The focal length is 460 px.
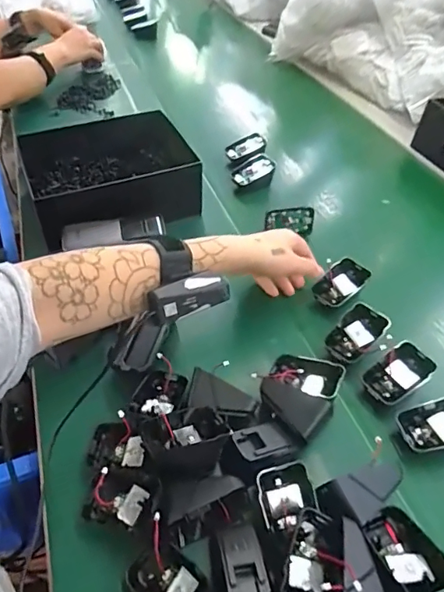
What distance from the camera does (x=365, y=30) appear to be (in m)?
1.070

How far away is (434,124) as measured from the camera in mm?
831

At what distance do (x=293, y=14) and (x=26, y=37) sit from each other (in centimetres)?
66.0

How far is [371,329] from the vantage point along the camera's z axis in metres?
0.523

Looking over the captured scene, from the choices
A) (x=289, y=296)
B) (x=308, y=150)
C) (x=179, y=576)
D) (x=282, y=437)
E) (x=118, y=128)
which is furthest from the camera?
(x=308, y=150)

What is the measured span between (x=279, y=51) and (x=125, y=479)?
1141 millimetres

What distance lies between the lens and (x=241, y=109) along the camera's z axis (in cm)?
159.9

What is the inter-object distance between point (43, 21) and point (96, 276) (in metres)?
1.040

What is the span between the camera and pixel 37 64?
2.899ft

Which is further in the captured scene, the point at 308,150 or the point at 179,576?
the point at 308,150

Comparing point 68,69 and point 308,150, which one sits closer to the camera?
point 68,69

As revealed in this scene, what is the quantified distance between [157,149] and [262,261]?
0.384 metres

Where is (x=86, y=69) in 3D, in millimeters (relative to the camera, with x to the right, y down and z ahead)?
(-319, -529, 1054)

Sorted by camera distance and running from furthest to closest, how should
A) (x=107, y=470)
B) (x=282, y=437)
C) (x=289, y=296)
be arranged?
(x=289, y=296)
(x=282, y=437)
(x=107, y=470)

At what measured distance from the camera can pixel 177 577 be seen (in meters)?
0.341

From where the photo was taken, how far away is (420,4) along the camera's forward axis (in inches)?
36.35

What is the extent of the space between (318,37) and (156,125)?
60.2cm

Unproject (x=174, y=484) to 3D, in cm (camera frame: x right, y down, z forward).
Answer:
(-3.9, 15.2, 36.9)

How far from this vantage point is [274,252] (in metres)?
0.495

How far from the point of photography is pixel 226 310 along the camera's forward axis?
56.3 cm

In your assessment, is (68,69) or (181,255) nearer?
(181,255)

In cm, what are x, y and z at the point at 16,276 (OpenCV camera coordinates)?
(-15.2, -1.4, 32.9)

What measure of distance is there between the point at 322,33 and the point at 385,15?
0.158 meters
